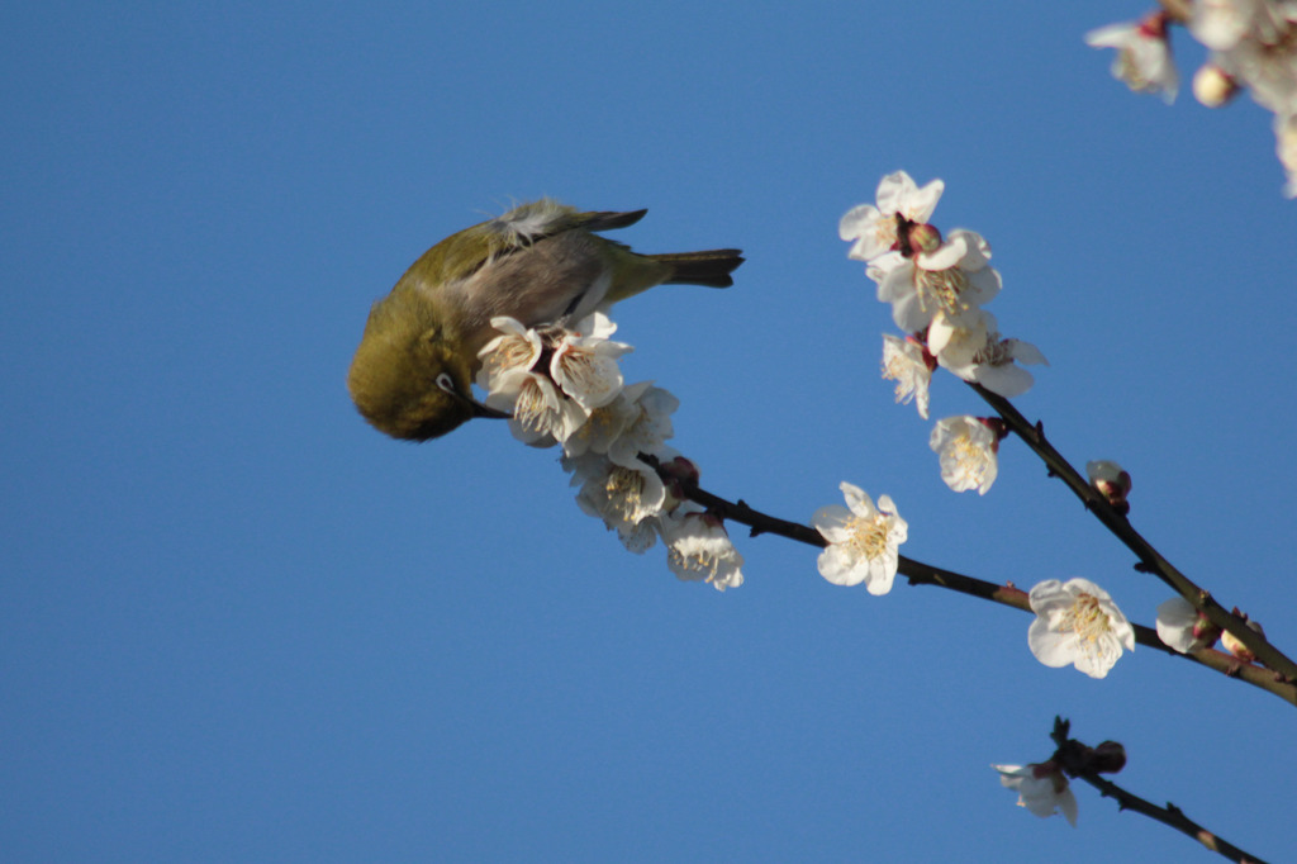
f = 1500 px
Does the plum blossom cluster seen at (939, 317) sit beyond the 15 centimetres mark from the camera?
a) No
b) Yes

b

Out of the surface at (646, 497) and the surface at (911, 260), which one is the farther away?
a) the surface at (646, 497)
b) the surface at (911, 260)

a

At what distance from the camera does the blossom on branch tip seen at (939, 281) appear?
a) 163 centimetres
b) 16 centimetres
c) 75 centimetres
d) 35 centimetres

d

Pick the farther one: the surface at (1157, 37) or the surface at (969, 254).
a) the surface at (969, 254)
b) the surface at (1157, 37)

a

